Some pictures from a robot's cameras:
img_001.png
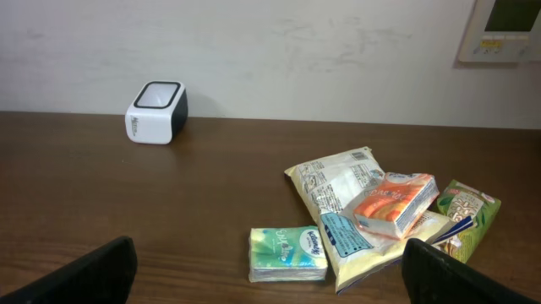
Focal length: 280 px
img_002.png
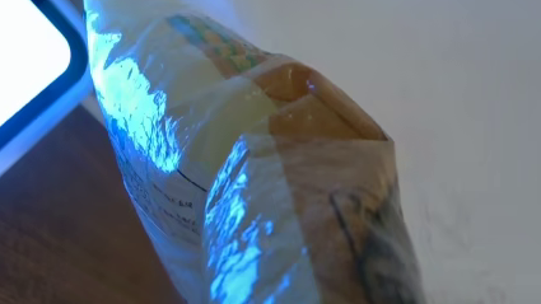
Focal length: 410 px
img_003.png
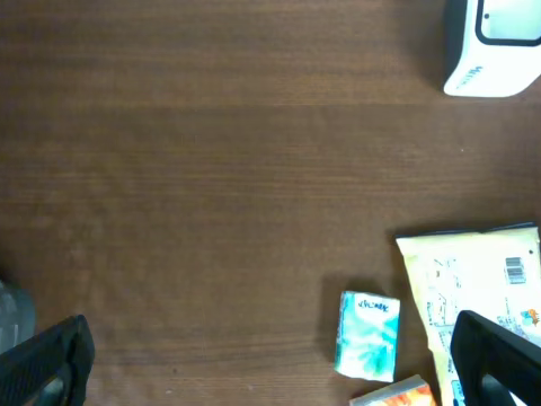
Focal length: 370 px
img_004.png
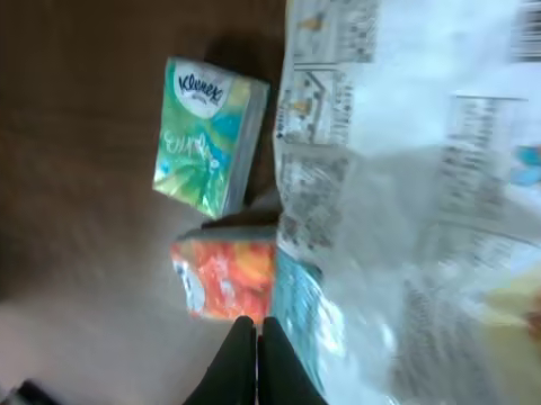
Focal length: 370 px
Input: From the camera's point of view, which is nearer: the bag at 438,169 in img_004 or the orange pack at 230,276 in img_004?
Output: The bag.
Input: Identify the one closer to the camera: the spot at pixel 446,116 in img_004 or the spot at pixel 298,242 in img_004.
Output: The spot at pixel 446,116 in img_004.
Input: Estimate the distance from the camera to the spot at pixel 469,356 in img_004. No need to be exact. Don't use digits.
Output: Six inches.
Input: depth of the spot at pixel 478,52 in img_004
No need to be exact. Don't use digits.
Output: Five inches.
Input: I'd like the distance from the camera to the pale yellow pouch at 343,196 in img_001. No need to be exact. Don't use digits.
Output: Thirteen inches.
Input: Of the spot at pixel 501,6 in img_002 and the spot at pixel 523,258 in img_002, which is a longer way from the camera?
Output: The spot at pixel 523,258 in img_002.
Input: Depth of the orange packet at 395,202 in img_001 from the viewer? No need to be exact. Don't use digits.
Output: Ten inches.
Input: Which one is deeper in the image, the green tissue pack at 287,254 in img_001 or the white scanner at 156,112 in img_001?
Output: The white scanner.
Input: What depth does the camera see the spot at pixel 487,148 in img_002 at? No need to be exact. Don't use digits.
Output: Nine inches.
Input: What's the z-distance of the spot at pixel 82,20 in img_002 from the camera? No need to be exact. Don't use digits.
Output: Eight inches.
